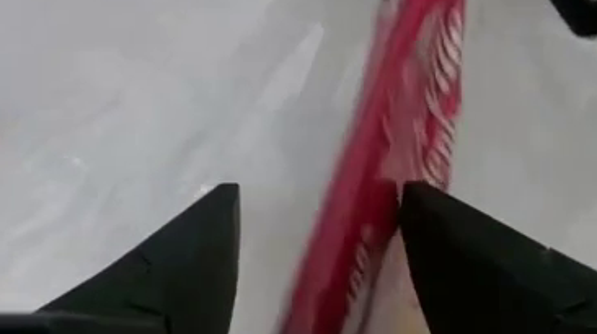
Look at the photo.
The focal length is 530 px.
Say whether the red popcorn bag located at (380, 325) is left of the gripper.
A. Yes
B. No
B.

